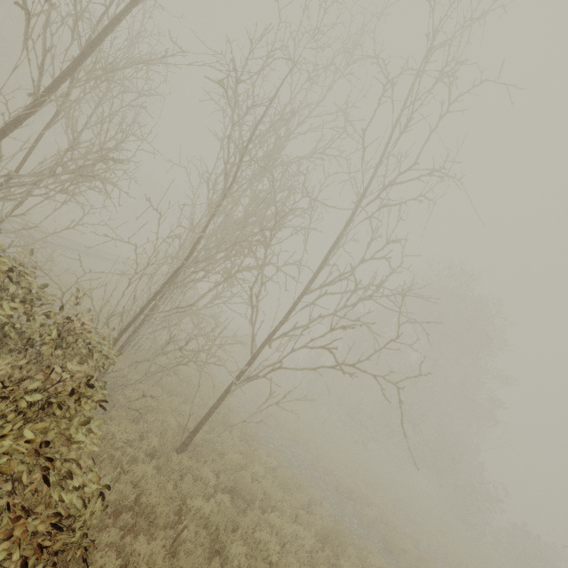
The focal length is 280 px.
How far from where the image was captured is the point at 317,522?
9.05m

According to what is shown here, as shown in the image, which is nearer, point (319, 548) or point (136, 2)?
point (136, 2)

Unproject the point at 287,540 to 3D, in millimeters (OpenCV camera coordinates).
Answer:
(80, 6628, 7352)

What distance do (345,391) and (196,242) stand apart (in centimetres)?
1984

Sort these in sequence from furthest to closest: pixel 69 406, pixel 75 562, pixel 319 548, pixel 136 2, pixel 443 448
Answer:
pixel 443 448, pixel 319 548, pixel 136 2, pixel 75 562, pixel 69 406

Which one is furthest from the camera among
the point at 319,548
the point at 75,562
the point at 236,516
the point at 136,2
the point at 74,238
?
the point at 74,238

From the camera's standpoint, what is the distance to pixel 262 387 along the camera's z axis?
845 inches

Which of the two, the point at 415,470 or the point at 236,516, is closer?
the point at 236,516

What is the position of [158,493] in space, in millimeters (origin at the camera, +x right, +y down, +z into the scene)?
(-2606, 4356, 5895)

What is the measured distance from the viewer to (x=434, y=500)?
2569 cm

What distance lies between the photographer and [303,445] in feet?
54.3

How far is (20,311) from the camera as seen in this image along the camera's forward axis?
14.4 ft

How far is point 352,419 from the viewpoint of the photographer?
75.6 ft

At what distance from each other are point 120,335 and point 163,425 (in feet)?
12.8

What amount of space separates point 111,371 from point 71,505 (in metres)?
3.38

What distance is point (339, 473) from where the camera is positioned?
15508 millimetres

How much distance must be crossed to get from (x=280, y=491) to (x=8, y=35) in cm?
2914

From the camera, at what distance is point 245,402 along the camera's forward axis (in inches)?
658

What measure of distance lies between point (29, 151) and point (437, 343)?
2806 cm

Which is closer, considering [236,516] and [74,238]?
[236,516]

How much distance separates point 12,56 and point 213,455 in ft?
93.9

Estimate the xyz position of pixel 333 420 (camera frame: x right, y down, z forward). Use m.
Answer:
(5.15, 14.25, 29.70)

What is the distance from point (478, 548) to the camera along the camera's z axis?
21.4 meters
